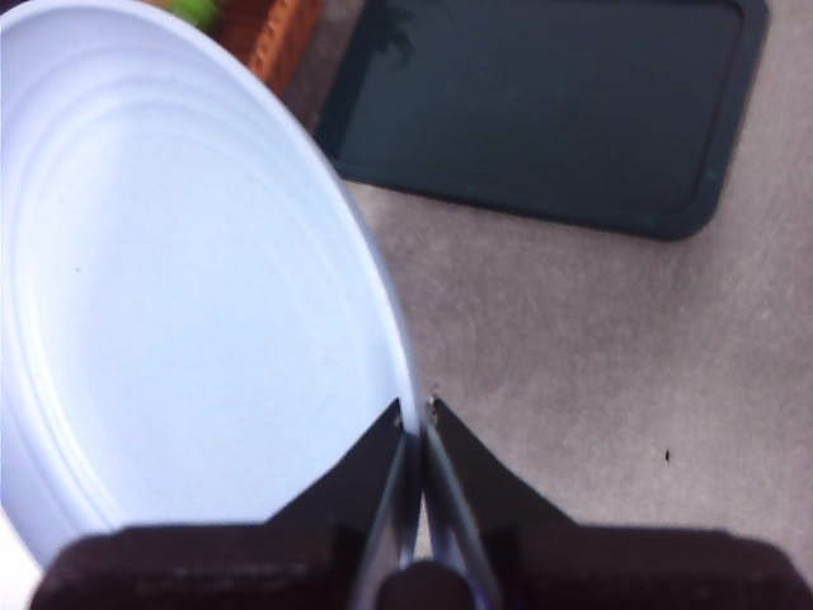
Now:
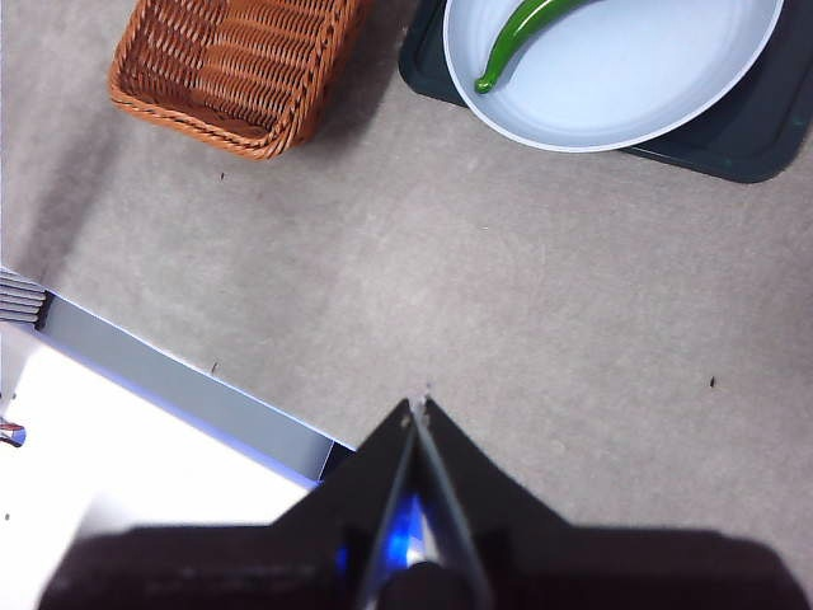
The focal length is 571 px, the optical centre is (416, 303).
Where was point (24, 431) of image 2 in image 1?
out of view
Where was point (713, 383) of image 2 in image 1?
[668, 456]
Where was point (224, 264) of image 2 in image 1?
hidden
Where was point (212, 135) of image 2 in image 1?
hidden
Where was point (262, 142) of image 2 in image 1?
hidden
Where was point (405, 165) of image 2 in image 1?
hidden
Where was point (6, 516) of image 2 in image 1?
out of view
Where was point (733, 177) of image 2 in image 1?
[656, 235]
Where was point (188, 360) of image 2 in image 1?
hidden
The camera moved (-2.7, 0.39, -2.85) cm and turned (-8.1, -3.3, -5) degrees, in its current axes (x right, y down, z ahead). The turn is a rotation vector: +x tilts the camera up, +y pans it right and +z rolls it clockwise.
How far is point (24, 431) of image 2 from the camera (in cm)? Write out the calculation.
Match in image 1: out of view, so can't triangulate
Estimated depth ≈ 51.5 cm
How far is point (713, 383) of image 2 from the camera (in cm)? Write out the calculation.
Match in image 1: (668, 456)
Lens distortion: small
Corrected for the turn = (668, 456) rotated by (8.1, 3.3, 5) degrees = (689, 398)
Disparity in x = 689 − 713 = -24 px
Pixels from centre = 689 − 416 = 273 px
Depth = (focal length × move right − pixels from centre × move ahead) ÷ disparity = (571 × (-2.7) − 273 × (-2.85)) ÷ (-24) = (-1541.7 − (-778.05)) ÷ (-24) = -763.65 ÷ (-24) = 31.8 cm
